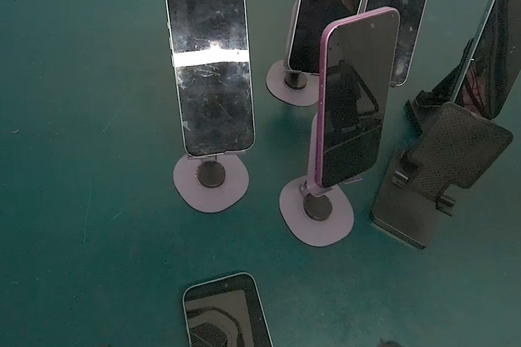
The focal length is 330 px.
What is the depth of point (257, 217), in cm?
36.9
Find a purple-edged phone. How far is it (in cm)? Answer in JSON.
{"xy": [358, 41], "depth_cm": 25.3}
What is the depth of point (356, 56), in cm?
26.0
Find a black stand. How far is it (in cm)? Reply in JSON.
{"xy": [464, 141], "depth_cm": 32.3}
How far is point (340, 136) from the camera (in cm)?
29.6
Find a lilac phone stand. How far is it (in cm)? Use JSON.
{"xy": [210, 180], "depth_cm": 37.9}
